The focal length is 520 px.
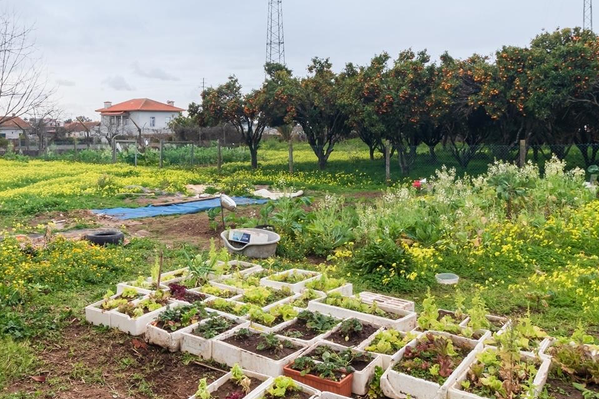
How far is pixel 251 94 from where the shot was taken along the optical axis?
1914 cm

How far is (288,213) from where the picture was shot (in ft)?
24.4

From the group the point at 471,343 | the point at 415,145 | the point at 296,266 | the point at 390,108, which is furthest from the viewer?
the point at 415,145

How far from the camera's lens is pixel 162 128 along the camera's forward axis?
51.7 m

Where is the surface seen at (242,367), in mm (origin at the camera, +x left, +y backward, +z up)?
(400, -3608, -1105)

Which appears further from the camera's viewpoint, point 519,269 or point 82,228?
point 82,228

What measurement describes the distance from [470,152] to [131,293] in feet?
49.8

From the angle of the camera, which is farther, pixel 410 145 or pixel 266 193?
pixel 410 145

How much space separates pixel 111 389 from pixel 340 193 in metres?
10.7

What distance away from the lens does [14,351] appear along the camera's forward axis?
3.81 meters

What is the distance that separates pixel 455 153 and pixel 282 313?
15.4 metres

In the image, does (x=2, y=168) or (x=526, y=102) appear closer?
(x=526, y=102)

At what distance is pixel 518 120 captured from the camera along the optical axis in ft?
50.3

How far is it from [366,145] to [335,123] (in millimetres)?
9803

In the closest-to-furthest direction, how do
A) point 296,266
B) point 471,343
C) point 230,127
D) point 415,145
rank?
point 471,343, point 296,266, point 415,145, point 230,127

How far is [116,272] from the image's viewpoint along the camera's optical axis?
599cm

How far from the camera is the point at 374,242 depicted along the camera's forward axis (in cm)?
626

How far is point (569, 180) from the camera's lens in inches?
365

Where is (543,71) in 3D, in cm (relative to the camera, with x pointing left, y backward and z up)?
(-615, -1341, 332)

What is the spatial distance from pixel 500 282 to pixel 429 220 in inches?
57.3

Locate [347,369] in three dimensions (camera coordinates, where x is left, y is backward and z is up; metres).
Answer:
(-0.27, -3.34, -1.01)

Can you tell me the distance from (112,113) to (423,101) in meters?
40.5

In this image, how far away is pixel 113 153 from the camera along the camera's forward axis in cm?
2384
